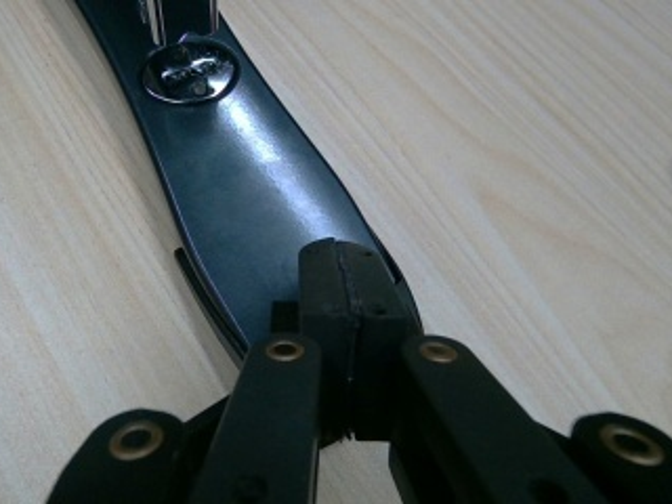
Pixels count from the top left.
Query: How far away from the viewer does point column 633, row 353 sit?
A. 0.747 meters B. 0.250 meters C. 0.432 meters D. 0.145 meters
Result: D.
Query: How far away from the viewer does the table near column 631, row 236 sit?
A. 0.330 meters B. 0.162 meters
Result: B.
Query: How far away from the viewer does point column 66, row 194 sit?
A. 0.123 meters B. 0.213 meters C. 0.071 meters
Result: A.
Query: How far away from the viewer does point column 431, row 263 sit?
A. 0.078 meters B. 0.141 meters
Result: B.
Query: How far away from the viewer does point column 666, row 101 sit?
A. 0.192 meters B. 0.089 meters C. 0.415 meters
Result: A.
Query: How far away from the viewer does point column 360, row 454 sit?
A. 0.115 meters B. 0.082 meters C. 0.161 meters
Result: A.
